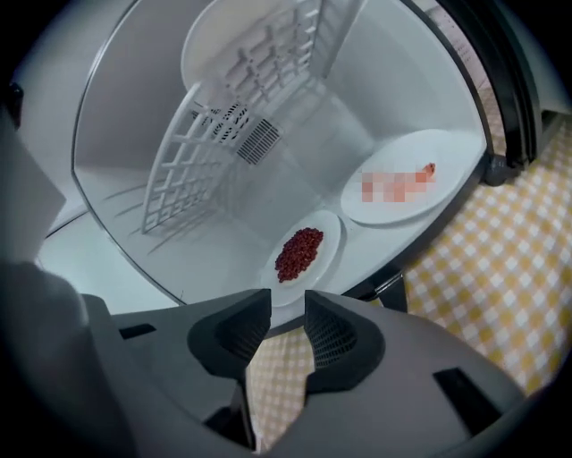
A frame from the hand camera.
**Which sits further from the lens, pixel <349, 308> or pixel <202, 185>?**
pixel <202, 185>

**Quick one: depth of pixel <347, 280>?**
approx. 12 centimetres

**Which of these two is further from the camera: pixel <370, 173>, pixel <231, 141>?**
pixel <231, 141>

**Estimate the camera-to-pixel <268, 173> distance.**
approx. 27 centimetres

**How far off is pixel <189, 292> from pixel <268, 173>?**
approx. 25 centimetres

